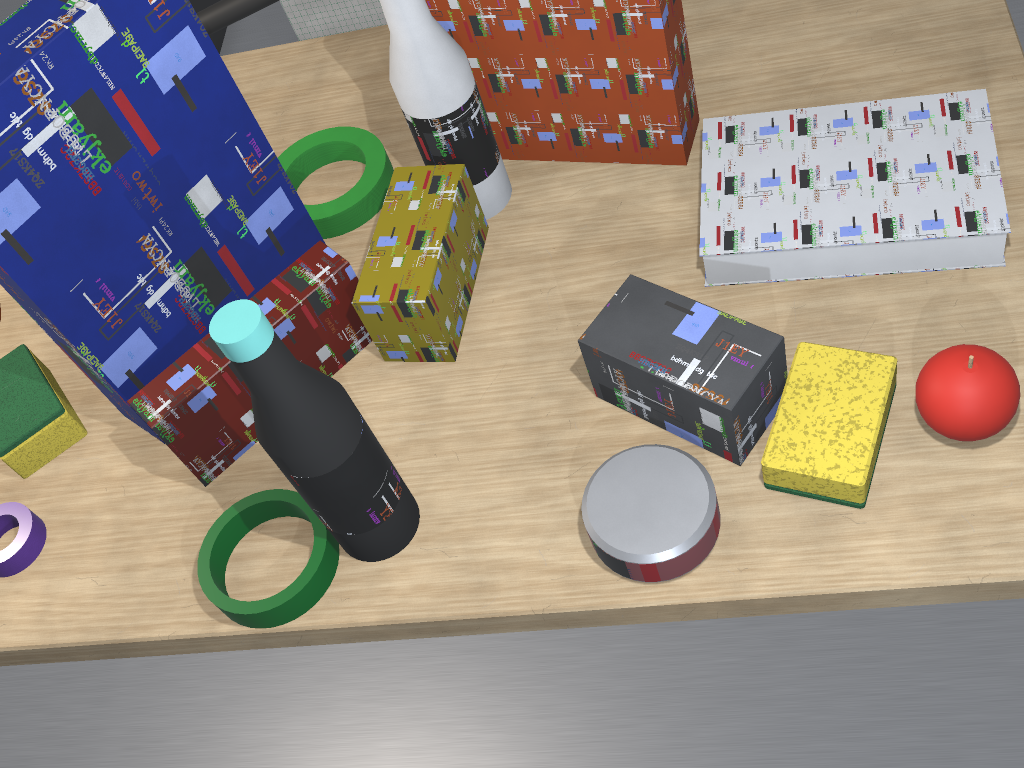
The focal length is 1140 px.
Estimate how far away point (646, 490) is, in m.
0.719
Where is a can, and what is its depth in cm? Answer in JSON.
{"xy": [651, 513], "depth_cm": 70.9}
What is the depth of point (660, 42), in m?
0.822
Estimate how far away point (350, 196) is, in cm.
96.0
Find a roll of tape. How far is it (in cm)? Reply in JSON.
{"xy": [231, 535], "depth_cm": 80.7}
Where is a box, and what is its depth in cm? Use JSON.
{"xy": [686, 367], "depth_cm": 72.4}
